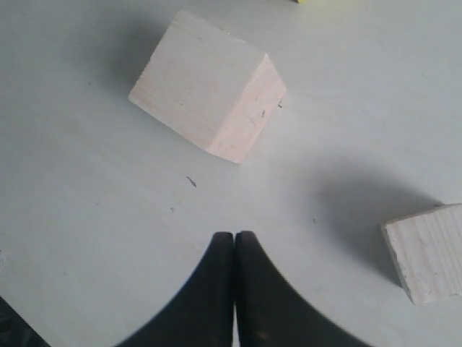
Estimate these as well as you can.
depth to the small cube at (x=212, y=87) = 25.0 centimeters
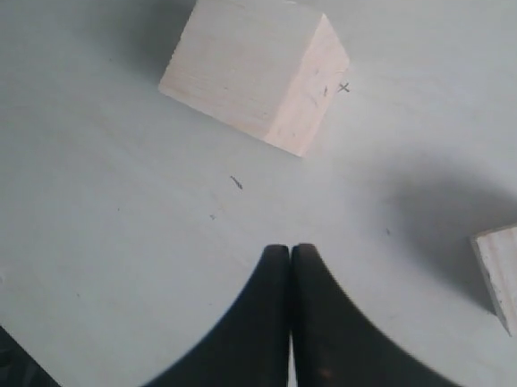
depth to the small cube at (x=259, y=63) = 25.1 centimeters
